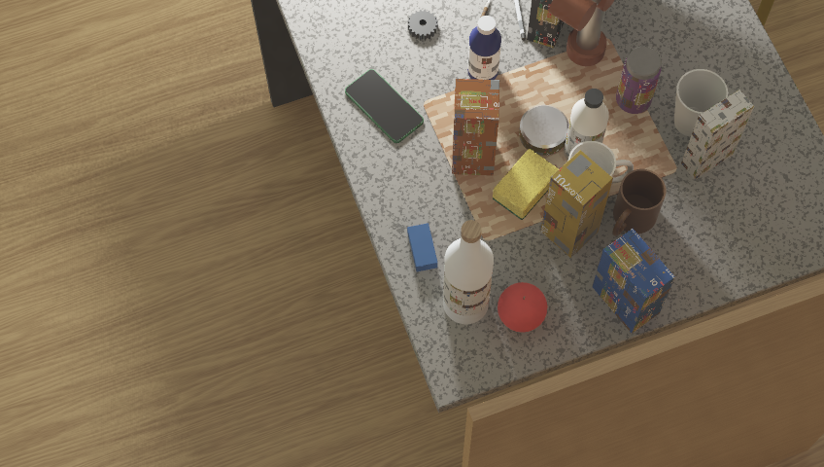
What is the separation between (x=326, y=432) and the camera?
3.12 metres

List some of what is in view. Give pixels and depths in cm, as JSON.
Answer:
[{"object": "gear", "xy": [423, 29], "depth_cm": 255.3}]

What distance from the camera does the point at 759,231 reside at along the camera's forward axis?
2.41 m

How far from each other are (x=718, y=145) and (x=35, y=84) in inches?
72.01

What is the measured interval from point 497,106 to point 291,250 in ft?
3.71

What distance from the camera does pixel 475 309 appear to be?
7.510 ft

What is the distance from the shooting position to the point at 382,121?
97.95 inches

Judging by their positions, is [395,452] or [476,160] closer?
[476,160]

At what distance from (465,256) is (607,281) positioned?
0.28 m

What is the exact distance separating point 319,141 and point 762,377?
1455 millimetres

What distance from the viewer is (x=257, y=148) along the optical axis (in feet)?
11.16

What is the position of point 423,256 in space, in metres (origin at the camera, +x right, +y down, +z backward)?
(0.019, 0.038, -2.369)

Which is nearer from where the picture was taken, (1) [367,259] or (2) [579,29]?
(2) [579,29]

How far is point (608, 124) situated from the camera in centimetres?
248.8

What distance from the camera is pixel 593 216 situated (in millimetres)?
2295

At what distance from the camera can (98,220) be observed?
333.0 centimetres

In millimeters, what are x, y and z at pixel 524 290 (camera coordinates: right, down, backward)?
(181, 92, -2289)
